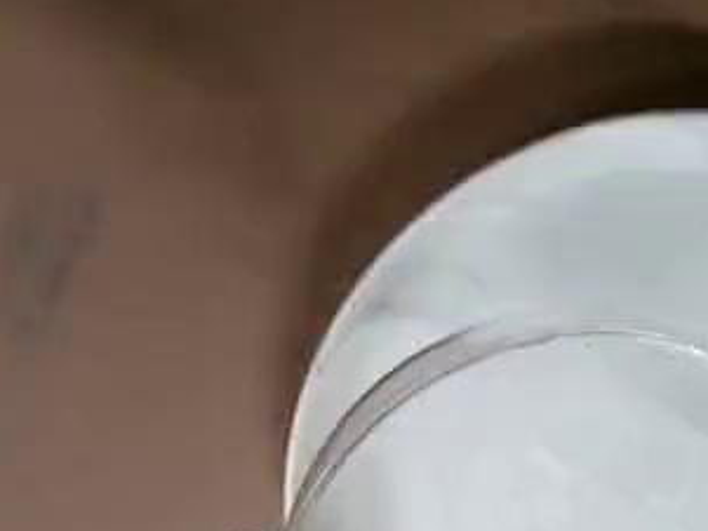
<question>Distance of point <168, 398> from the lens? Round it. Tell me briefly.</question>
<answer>The depth is 23 cm.</answer>
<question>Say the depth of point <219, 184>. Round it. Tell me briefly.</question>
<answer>It's 22 cm away.</answer>
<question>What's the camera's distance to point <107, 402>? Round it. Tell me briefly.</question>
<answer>Around 23 cm.</answer>
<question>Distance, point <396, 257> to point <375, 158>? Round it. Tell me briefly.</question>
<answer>Looks like 3 cm.</answer>
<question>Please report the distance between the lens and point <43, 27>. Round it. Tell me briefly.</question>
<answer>It's about 21 cm away.</answer>
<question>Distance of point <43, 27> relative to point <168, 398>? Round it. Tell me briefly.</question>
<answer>Around 9 cm.</answer>
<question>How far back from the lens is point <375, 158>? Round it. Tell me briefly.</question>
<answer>Looks like 22 cm.</answer>
